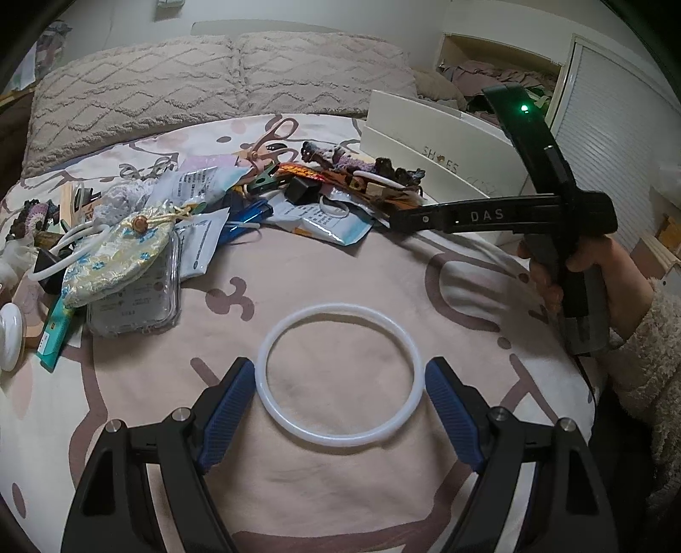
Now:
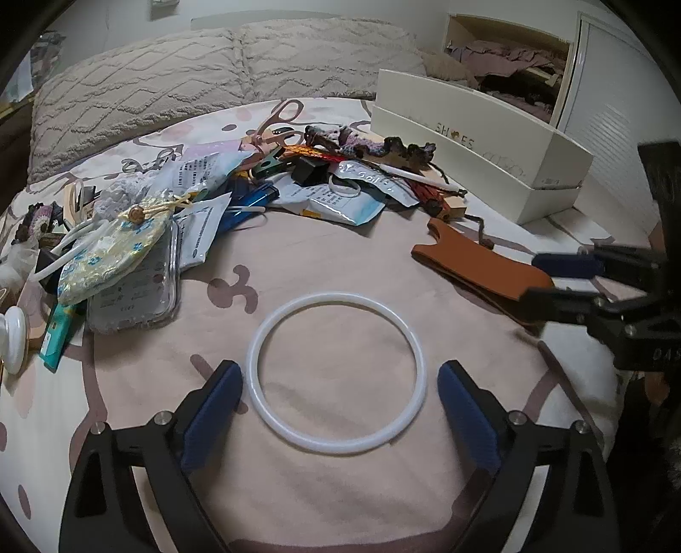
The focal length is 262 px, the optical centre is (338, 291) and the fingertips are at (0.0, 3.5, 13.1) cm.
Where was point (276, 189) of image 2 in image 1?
[270, 206]
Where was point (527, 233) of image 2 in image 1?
[504, 254]
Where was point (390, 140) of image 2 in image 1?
[381, 161]
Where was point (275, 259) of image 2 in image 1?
[269, 273]
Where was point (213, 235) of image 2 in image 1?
[213, 248]
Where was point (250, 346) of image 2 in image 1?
[259, 349]
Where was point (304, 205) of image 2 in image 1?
[296, 224]
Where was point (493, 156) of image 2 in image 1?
[476, 181]
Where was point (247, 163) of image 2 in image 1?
[243, 179]
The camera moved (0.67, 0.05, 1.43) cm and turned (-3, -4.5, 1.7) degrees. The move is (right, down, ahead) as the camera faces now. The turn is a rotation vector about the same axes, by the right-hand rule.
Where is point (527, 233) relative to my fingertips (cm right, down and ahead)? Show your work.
Same point in image 1: (504, 254)
Lens distortion: too large to triangulate
Depth by eye ≈ 21.5 cm
Right of the camera ≈ 19.7 cm
Down from the camera ≈ -6.1 cm
Offset = (right, down, depth) - fingertips = (19.7, -6.1, 21.5) - (0.0, 3.5, 13.1) = (19.7, -9.6, 8.4) cm
Would closing now pinch that exact spot? no
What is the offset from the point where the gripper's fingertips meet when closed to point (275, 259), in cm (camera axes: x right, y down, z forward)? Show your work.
Same point in image 1: (269, 273)
Lens distortion: small
Without the rotation = (269, 273) rotated by (3, 4.5, -1.7) degrees = (290, 261)
Disparity in x = 290 - 275 = 15 px
Pixels from centre = 290 - 338 = -48 px
Depth = (focal length · move right - pixels from centre · move ahead) / disparity = (262 · 0.67 - (-48) · 1.43) / 15 = (175.54 - (-68.64)) / 15 = 244.18 / 15 = 16.3 cm
Right of the camera = (x - centre x) · depth / focal length = (275 - 338) · 16.3 / 262 = -3.9 cm
Down from the camera = (y - centre y) · depth / focal length = (259 - 291) · 16.3 / 262 = -2.0 cm
Offset = (right, down, depth) - fingertips = (-3.9, -2.0, 16.3) - (0.0, 3.5, 13.1) = (-3.9, -5.5, 3.2) cm
Would closing now pinch that exact spot? no
